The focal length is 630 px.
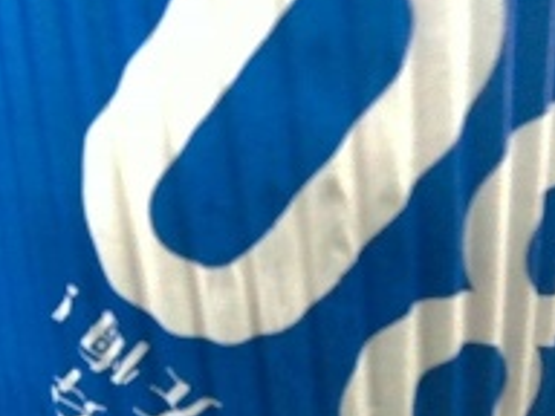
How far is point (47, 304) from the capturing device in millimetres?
55

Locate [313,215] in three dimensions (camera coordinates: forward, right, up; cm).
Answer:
(5.1, 0.3, -0.1)

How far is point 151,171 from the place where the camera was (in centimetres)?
5.0

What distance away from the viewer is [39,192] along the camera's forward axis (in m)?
0.05

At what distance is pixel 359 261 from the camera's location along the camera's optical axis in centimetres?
5.2

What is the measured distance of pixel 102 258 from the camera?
0.05m

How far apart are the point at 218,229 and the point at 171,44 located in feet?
0.05

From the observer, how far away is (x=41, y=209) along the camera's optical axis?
0.05 meters

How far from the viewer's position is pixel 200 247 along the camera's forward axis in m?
0.05

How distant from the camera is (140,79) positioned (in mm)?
48

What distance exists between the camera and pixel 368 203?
51mm

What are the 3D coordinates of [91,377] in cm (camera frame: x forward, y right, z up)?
(5.5, -1.7, -1.5)

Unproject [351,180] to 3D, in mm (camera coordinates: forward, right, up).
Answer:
(50, 6, 2)
